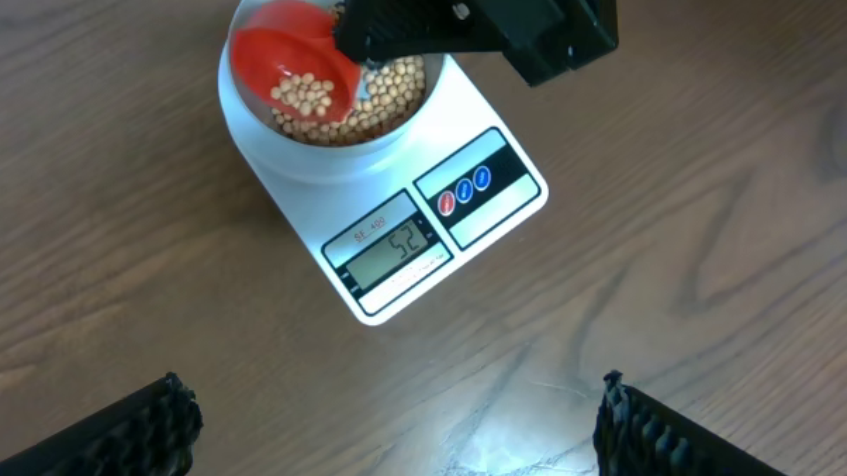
Q: Where is the pale bowl located at (251, 128) vertically relative to where my hand is pointing, in the wrist camera image (cm)? Roughly is fine.
A: 2 centimetres up
Q: Should you shift left or right to be lined up with the pale bowl located at (251, 128)?
A: left
Q: Is the white scale located at (511, 218) to the gripper's left or to its right?
A: right
Q: What's the forward offset of the pale bowl located at (251, 128) from the fingertips along the tool axis (cm)? Roughly is fine.
A: roughly 18 centimetres
